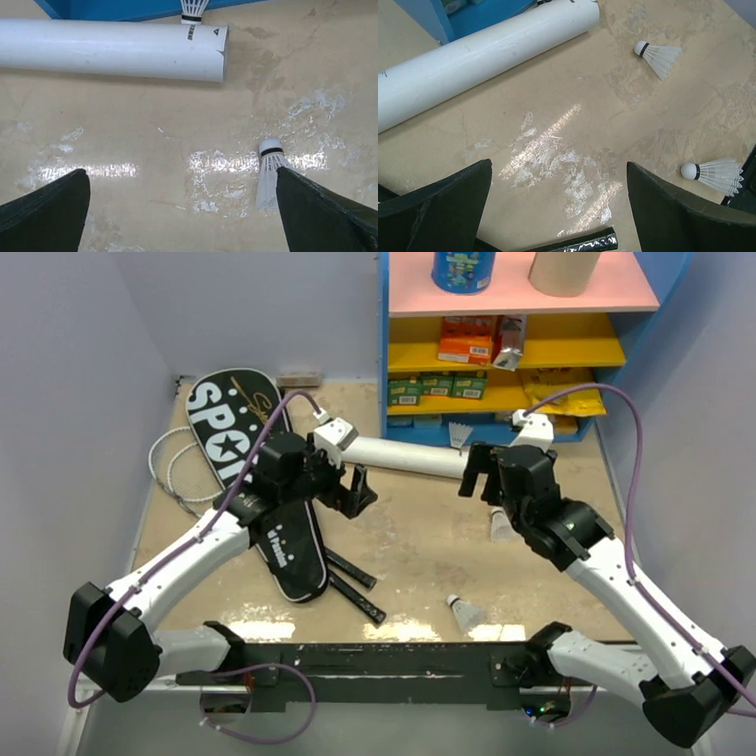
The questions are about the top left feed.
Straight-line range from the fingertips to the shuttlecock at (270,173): 8.4 in.
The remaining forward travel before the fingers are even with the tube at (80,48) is 9.5 in.
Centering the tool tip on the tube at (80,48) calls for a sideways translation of 4.8 in to the left.
